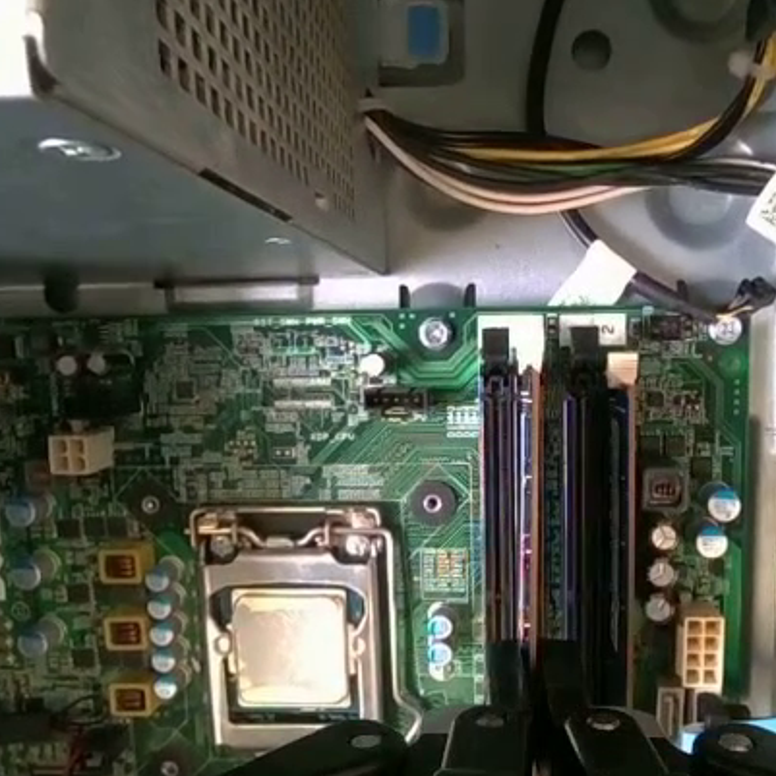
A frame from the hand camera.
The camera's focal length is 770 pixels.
If the image is split into two equal columns numbered 0 and 1 from the right, which holds the green motherboard at pixel [97, 502], column 1 or column 0? Return JSON.
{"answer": "column 1"}
Where would you grab the green motherboard at pixel [97, 502], its right or left side, to pull it out toward the nearest side edge of the image? Return JSON.
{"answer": "left"}
